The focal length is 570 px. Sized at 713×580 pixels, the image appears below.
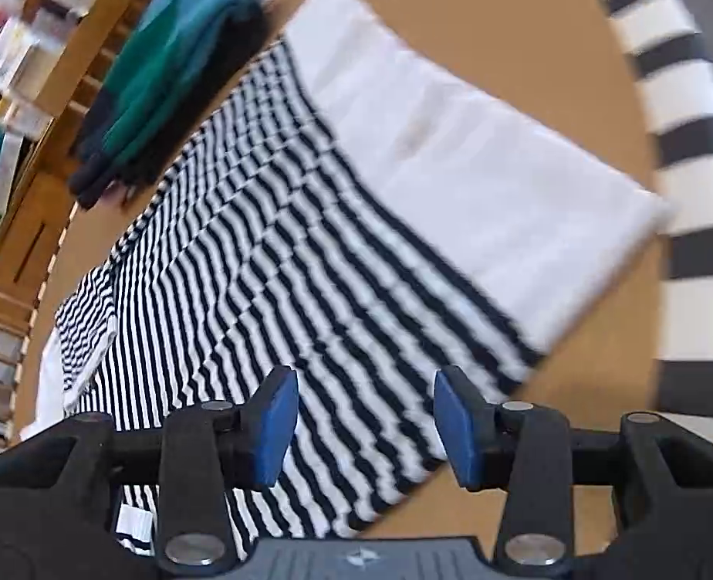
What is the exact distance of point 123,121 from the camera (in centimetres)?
52.4

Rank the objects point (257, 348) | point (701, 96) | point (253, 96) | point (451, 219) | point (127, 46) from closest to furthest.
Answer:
point (701, 96) < point (451, 219) < point (257, 348) < point (253, 96) < point (127, 46)

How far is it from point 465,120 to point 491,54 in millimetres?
42

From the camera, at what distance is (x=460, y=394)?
110 millimetres

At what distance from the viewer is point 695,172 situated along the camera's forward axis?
6.98 inches

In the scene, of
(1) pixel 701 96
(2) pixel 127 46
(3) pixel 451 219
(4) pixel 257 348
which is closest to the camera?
(1) pixel 701 96

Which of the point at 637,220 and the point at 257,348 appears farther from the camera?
the point at 257,348

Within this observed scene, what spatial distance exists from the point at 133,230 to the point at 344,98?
0.29 meters

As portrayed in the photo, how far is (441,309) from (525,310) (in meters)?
0.04

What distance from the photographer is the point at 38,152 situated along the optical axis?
42.12 inches

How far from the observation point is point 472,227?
9.47 inches

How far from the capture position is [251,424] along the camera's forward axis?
3.82 inches

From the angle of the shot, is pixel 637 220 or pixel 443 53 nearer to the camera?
pixel 637 220

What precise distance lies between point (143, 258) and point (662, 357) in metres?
0.45

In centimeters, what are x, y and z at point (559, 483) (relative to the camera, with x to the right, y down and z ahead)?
(2.7, 2.6, 7.1)

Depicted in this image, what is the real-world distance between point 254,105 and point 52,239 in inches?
38.35

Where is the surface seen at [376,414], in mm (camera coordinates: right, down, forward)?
(9, 53, 241)

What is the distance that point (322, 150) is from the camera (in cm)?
35.1

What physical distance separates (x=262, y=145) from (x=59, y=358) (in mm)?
369

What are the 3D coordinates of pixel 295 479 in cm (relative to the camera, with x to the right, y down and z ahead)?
(-2.8, 8.9, 25.8)

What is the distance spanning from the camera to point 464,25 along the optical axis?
0.975ft

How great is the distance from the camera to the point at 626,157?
0.20 metres

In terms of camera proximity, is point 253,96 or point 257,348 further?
point 253,96
